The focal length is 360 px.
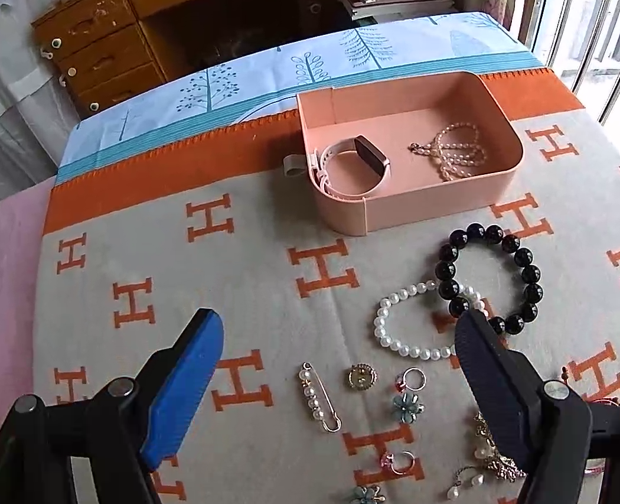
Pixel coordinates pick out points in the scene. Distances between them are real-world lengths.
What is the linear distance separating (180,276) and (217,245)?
4.3 cm

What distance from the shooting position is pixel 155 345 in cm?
27.9

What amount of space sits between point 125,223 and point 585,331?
0.433 metres

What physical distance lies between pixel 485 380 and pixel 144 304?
28.6 cm

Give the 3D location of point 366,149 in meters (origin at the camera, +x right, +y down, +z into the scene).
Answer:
(0.048, -0.088, 0.299)

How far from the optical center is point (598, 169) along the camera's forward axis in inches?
10.83

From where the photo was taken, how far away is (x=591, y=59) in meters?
0.565

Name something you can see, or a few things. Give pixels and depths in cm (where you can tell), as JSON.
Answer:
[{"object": "pearl necklace", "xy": [454, 153]}, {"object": "pink tray", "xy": [454, 198], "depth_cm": 26.3}, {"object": "H-patterned blanket", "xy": [231, 268], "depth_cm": 30.0}, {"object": "watch", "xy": [351, 169], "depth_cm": 31.9}]

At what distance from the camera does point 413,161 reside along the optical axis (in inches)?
12.35

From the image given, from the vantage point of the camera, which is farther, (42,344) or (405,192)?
(42,344)

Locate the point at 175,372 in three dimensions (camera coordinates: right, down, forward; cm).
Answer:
(-3.3, 3.0, 8.2)

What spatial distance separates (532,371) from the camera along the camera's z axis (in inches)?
3.04

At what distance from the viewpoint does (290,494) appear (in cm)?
21.4

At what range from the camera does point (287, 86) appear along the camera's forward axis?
396 mm

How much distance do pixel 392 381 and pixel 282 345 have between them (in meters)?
0.084

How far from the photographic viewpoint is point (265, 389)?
0.823 ft

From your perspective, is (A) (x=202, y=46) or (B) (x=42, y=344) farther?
(A) (x=202, y=46)
